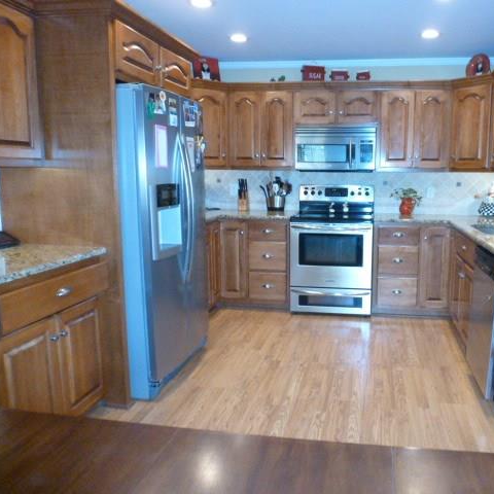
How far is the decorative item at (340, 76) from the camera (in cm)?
426.5
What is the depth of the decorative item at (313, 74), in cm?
441.2
